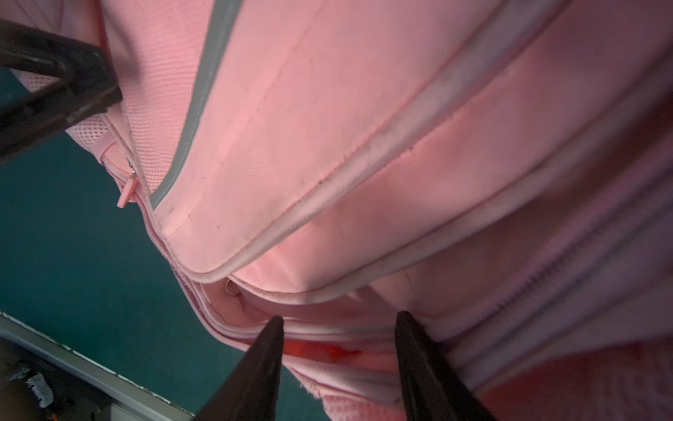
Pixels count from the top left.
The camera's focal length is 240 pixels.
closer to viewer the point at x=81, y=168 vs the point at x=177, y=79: point at x=177, y=79
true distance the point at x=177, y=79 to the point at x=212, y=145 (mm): 31
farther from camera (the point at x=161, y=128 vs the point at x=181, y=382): point at x=181, y=382
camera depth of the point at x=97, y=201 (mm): 219
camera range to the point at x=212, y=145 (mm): 98
